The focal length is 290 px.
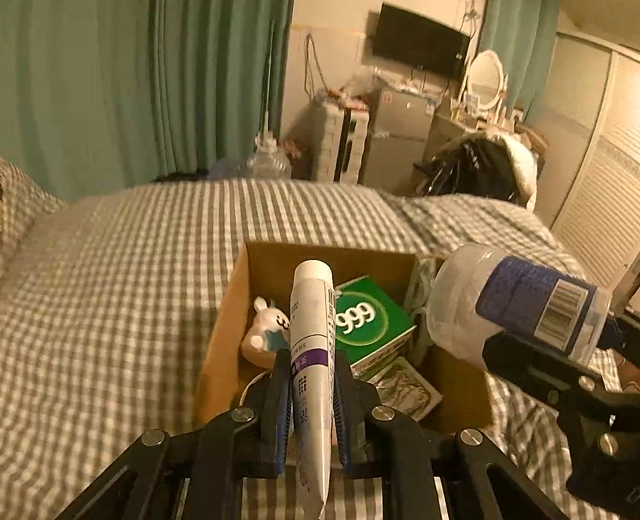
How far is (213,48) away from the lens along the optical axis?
1495 mm

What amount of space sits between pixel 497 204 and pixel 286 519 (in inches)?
29.82

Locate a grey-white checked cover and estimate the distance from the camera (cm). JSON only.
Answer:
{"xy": [107, 292], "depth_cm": 32.4}

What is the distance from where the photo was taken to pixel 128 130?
130.0 centimetres

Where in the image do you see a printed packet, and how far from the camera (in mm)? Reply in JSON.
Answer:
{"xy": [409, 390], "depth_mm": 242}

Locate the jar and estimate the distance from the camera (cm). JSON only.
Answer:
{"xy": [511, 306], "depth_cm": 10.3}

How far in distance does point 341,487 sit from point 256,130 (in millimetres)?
2165

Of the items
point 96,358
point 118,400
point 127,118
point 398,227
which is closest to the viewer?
point 118,400

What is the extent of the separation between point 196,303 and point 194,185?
0.981 ft

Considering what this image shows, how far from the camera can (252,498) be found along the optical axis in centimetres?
19.7

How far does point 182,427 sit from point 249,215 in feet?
1.121

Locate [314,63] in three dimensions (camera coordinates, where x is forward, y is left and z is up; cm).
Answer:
(167.7, 2.2, 134.6)

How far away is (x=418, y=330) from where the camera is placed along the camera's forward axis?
28.2 centimetres

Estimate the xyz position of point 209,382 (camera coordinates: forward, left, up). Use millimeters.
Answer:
(180, 76, -84)

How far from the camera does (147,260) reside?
14.97 inches

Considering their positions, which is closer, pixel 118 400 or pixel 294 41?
pixel 118 400

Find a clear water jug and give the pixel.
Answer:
(269,159)

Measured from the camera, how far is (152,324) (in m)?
0.305

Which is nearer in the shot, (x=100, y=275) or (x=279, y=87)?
(x=100, y=275)

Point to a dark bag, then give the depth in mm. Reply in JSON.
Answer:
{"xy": [478, 168], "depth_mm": 1122}

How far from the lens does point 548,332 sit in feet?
0.279

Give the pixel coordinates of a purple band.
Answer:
[311, 358]

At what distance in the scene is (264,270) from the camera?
0.994 feet
